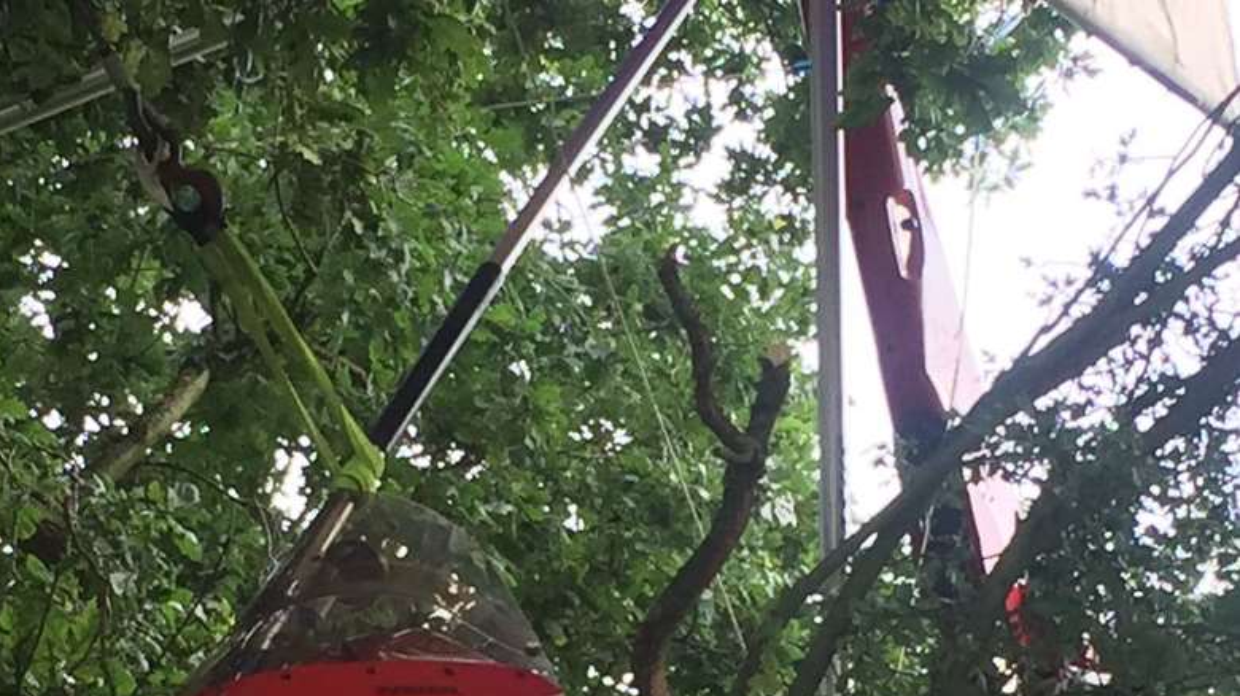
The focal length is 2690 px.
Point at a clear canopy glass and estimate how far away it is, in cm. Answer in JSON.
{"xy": [385, 599], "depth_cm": 473.9}
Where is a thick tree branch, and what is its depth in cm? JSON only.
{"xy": [703, 556], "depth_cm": 444.0}
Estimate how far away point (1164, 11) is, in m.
5.98
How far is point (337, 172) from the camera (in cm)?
667.9
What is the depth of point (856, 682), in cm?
434.1
